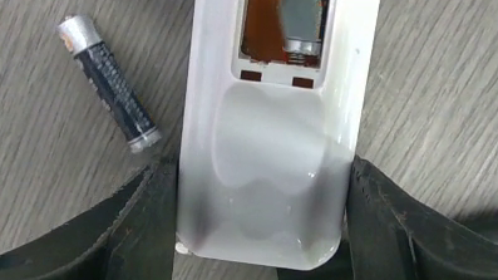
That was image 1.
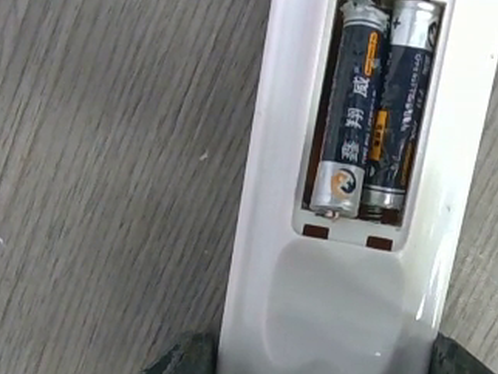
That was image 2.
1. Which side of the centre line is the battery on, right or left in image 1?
left
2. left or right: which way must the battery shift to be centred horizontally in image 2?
left
